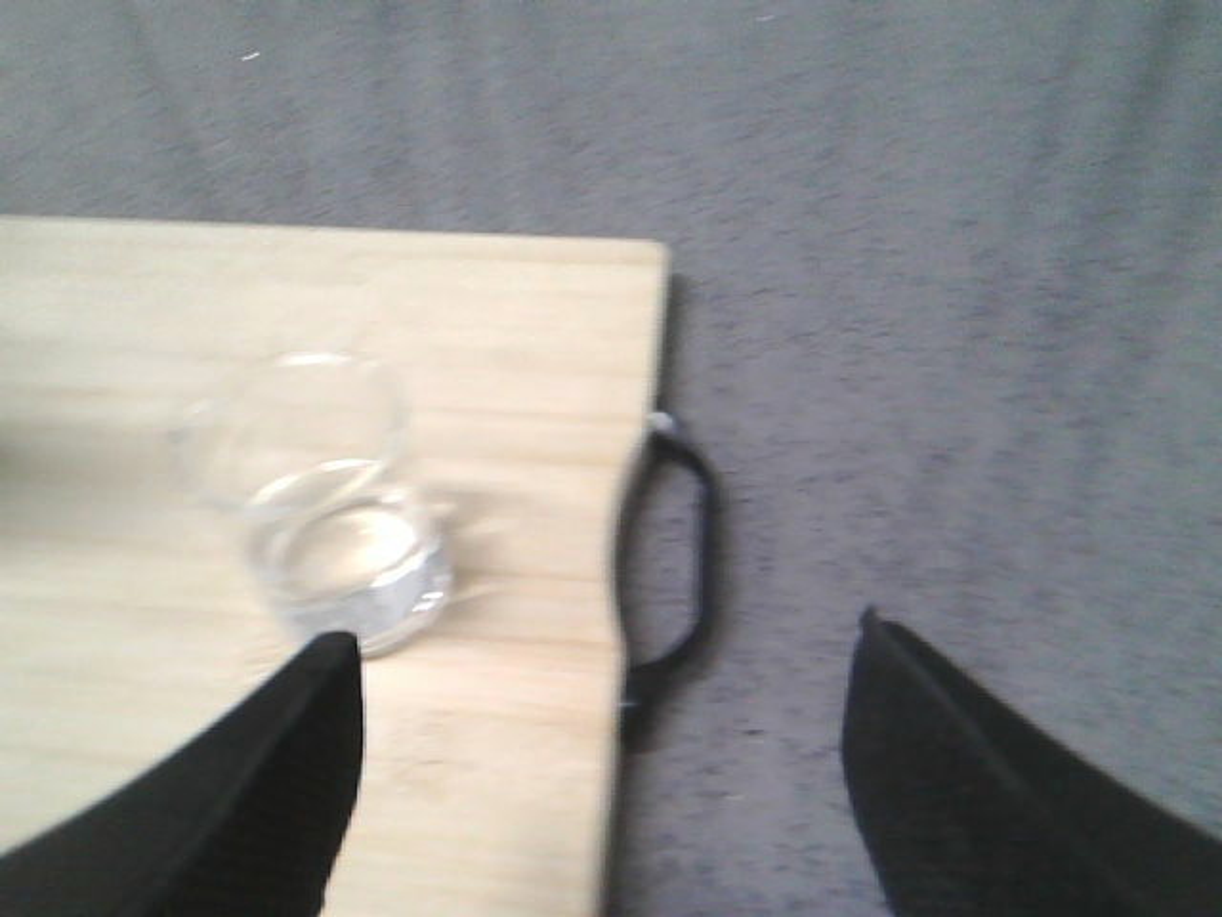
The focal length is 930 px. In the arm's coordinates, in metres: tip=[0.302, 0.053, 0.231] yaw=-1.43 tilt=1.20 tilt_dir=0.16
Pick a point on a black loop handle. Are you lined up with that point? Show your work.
Black loop handle: pixel (676, 554)
Where the gripper would land if lowered straight down: below the picture
Error right in the picture ≈ 0.011 m
Error up in the picture ≈ 0.111 m
Picture right, in the arm's axes = (cos(yaw), sin(yaw)) = (cos(-1.43), sin(-1.43)) = (0.140, -0.990)
Picture up, in the arm's axes = (-sin(yaw), cos(yaw)) = (0.990, 0.140)
Move = error right × picture right + error up × picture up = 0.011 × (0.140, -0.990) + 0.111 × (0.990, 0.140) = (0.111, 0.005) m
New position = tip + move = (0.302, 0.053) + (0.111, 0.005) = (0.413, 0.058) m
Distance to move = √(0.111² + 0.005²) = 0.111 m
Lined up (within 0.02 m)? 0.111 ≥ 0.02, so no
